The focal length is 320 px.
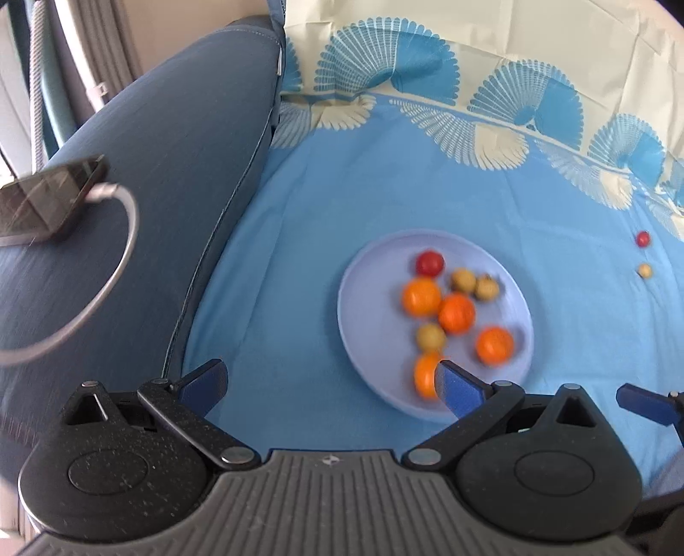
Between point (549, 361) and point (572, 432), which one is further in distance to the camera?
point (549, 361)

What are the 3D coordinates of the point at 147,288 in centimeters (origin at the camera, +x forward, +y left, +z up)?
(20.1, 13.4, -0.1)

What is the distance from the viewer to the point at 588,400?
0.235 feet

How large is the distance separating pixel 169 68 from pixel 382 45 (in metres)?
0.329

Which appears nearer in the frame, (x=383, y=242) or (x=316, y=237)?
(x=383, y=242)

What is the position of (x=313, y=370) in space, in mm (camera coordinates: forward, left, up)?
(266, 17, -72)

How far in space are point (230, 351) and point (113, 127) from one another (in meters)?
0.237

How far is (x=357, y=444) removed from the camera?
234 mm

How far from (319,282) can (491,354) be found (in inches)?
6.98

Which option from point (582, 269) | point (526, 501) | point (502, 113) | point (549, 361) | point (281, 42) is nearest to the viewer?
point (526, 501)

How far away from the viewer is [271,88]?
409 mm

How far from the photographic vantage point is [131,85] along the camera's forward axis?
0.898 ft

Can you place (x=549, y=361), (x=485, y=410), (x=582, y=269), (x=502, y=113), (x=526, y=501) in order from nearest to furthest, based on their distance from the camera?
(x=526, y=501), (x=485, y=410), (x=549, y=361), (x=582, y=269), (x=502, y=113)

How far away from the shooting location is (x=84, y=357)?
14.1 cm

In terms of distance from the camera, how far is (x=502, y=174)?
16.45 inches

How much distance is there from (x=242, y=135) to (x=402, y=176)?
0.690 feet

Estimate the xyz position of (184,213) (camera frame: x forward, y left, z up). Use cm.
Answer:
(24.7, 12.7, 6.2)

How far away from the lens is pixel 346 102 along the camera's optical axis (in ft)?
1.544

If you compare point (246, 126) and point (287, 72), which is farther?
point (287, 72)

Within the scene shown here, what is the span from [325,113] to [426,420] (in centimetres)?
45.7

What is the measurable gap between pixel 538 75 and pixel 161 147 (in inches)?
23.94

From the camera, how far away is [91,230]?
0.158 metres

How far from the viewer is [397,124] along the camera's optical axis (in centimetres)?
44.1
